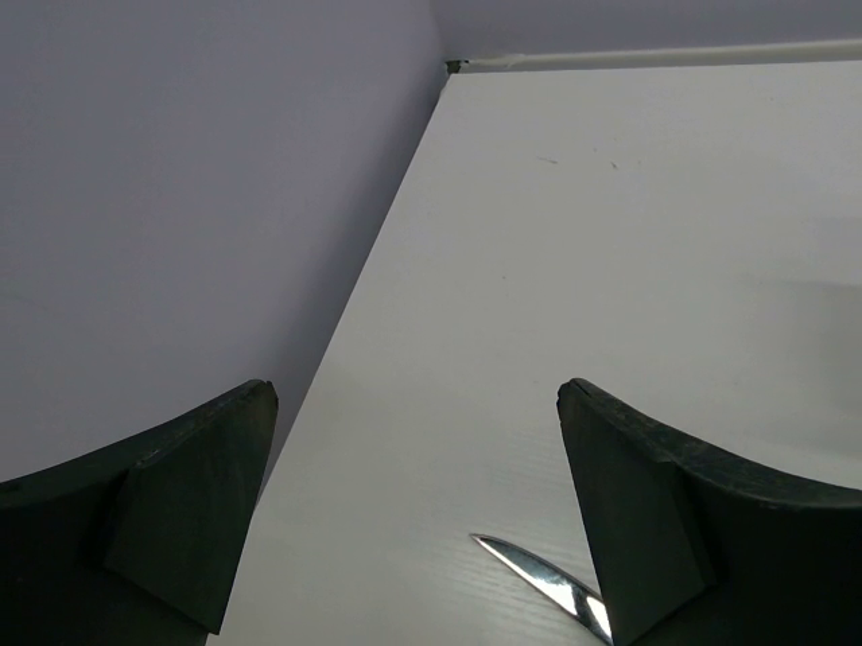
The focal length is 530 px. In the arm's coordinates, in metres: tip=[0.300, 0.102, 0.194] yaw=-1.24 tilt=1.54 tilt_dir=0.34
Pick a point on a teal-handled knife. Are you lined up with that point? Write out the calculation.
Teal-handled knife: at (582, 604)
Where the gripper would land if it went straight down: (498, 550)
Gap right in the image ≈ 0.040 m
Gap up in the image ≈ -0.029 m
Image right, in the arm's axes = (cos(yaw), sin(yaw)) = (cos(-1.24), sin(-1.24)) = (0.325, -0.946)
Image up, in the arm's axes = (-sin(yaw), cos(yaw)) = (0.946, 0.325)
Move = gap right × image right + gap up × image up = 0.040 × (0.325, -0.946) + (-0.029) × (0.946, 0.325) = (-0.014, -0.047) m
Target = tip + move = (0.300, 0.102) + (-0.014, -0.047) = (0.286, 0.055) m
Length of the move = √((-0.014)² + (-0.047)²) = 0.049 m
Lined up (within 0.02 m)? 0.049 ≥ 0.02, so no
